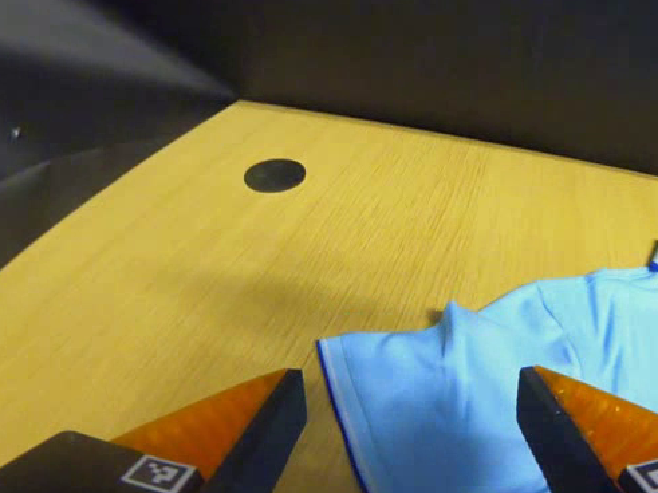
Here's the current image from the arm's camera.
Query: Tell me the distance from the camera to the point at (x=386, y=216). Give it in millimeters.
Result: ~295 mm
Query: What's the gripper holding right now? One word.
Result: Nothing
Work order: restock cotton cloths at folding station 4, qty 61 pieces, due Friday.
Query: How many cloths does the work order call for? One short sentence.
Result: It calls for 61 pieces.
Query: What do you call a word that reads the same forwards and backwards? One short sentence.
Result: It's called a palindrome.
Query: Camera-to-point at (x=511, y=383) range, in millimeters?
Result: ~193 mm
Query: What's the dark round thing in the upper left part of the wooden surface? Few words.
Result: A flat black disc or hole cover
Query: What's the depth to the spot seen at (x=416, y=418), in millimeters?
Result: ~184 mm
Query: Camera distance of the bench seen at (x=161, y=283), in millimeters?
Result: ~250 mm
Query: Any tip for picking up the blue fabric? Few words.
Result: Pinch a raised fold, lift gently
